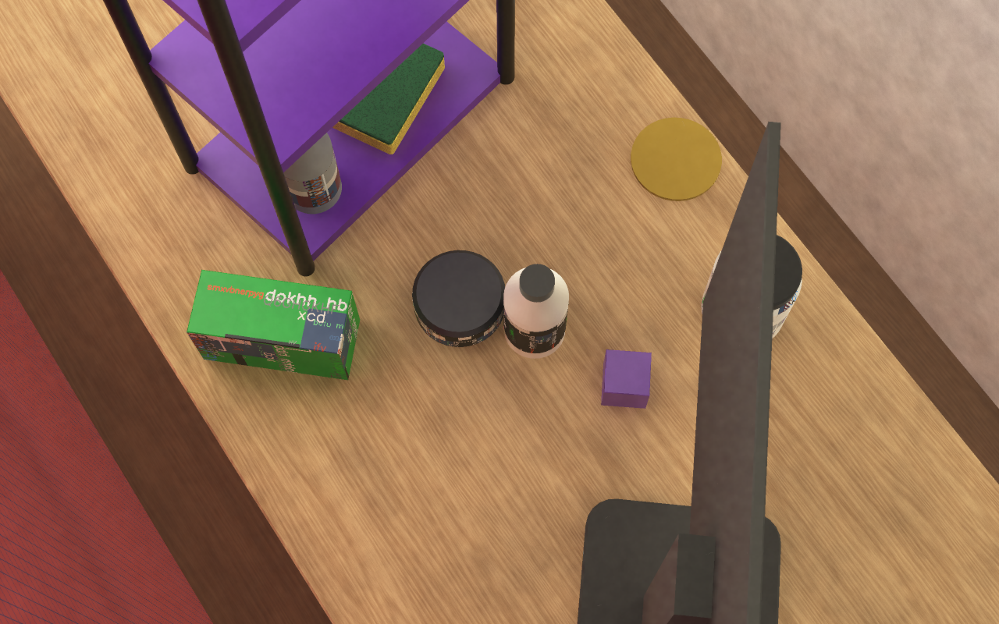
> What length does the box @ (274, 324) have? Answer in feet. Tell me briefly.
About 0.5 ft.
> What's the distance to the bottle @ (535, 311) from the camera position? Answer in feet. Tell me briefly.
The depth is 4.0 ft.
